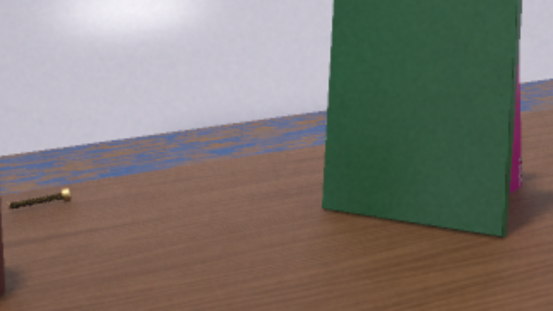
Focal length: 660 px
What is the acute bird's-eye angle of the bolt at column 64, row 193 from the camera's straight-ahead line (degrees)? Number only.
69

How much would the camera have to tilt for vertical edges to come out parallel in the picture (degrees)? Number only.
13

